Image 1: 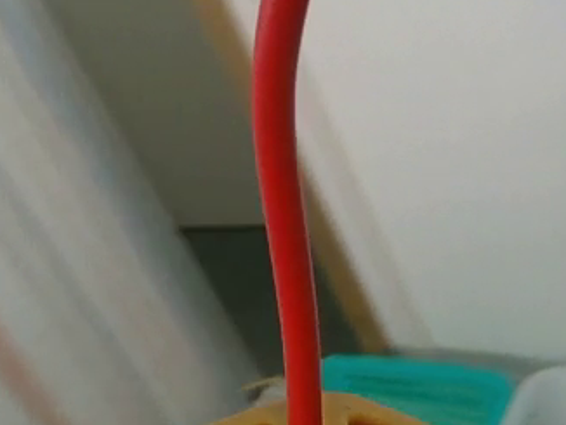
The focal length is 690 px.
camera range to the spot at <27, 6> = 32.1 inches
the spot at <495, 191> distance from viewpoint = 26.7 inches
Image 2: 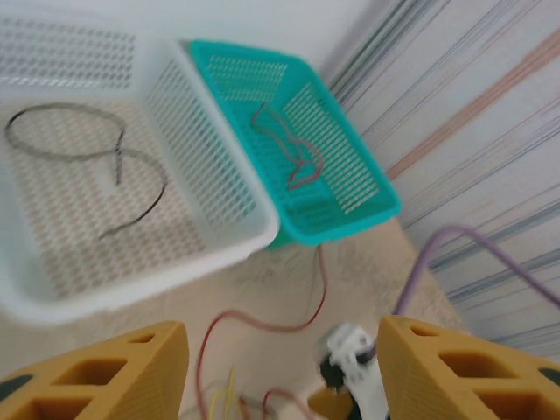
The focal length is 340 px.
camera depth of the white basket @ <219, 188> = 17.2 inches
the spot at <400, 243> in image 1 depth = 31.9 inches
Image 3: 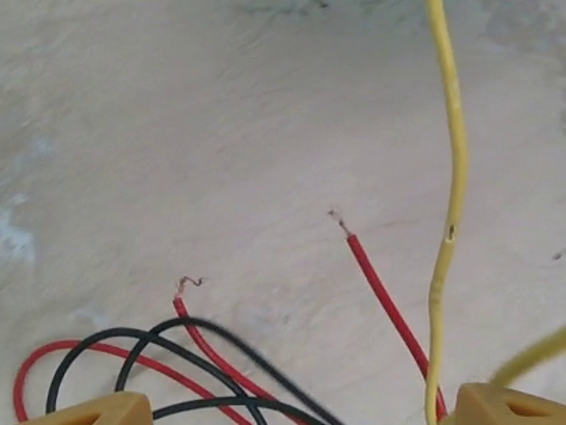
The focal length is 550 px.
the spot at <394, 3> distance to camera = 13.9 inches
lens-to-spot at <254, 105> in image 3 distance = 11.2 inches
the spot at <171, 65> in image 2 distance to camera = 18.5 inches
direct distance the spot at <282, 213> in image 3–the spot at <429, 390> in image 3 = 4.5 inches
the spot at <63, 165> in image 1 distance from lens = 34.2 inches
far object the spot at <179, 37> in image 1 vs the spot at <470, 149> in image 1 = The spot at <179, 37> in image 1
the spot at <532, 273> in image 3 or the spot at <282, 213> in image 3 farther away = The spot at <532, 273> in image 3
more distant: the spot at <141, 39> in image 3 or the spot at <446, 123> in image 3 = The spot at <446, 123> in image 3
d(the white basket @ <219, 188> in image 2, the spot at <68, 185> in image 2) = 6.8 inches
